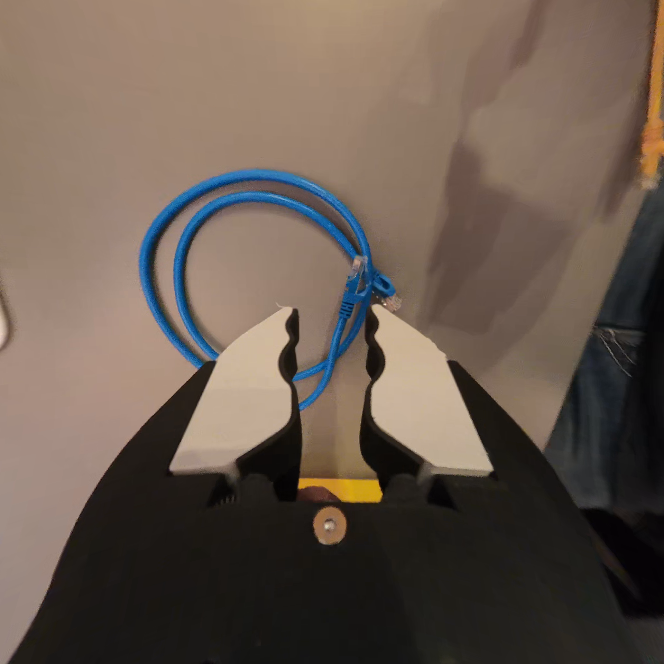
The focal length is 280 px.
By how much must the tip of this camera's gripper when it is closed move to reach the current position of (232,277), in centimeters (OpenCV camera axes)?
(-7.0, -2.8, 5.3)

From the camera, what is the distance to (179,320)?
0.202 meters

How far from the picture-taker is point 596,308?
0.783 feet

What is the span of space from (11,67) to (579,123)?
0.337 metres

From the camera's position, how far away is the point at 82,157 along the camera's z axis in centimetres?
16.3

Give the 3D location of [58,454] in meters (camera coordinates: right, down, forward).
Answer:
(-0.222, 0.100, 0.226)

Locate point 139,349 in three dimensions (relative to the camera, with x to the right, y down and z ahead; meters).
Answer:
(-0.142, 0.013, 0.205)

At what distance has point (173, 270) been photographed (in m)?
0.184

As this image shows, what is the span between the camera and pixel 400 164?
184 mm

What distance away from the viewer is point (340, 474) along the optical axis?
10.54 inches

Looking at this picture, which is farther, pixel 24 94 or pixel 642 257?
pixel 642 257

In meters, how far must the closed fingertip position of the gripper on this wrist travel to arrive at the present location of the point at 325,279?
0.068

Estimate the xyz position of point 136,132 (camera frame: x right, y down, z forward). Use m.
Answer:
(-0.114, -0.116, 0.162)

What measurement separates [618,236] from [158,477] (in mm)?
325

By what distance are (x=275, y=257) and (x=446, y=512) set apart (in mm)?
178

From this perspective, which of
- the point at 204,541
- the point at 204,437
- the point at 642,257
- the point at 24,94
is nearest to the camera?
the point at 204,541

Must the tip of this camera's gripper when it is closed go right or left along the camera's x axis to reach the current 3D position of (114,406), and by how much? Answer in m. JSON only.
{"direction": "left", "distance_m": 0.170}

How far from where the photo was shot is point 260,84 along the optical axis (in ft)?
0.529

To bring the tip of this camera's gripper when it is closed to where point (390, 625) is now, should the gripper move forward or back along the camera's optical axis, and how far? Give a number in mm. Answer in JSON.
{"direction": "back", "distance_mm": 104}

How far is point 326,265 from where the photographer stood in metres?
0.201

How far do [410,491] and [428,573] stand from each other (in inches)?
0.57

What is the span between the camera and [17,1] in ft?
0.453

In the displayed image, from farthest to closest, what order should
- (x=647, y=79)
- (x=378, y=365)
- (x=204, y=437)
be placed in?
(x=647, y=79), (x=378, y=365), (x=204, y=437)

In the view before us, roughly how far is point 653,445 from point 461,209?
11.80 inches

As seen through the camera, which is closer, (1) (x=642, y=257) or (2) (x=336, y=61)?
(2) (x=336, y=61)

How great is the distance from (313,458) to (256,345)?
0.635 feet

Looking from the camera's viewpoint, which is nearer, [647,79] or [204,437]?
[204,437]
